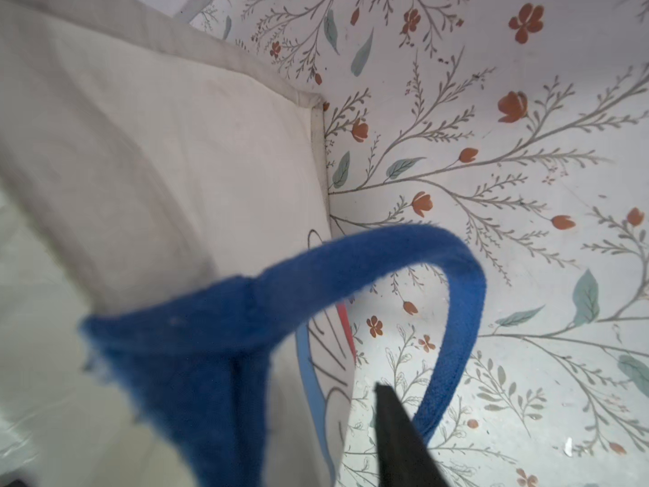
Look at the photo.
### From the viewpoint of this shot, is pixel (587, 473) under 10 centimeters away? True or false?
false

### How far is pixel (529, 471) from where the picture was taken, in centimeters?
approx. 19.3 centimeters

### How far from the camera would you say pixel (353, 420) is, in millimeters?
approx. 294 millimeters

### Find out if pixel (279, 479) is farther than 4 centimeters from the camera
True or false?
true

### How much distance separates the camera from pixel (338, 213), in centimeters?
approx. 26.7 centimeters

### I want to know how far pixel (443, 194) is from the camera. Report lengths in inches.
approx. 7.9 inches

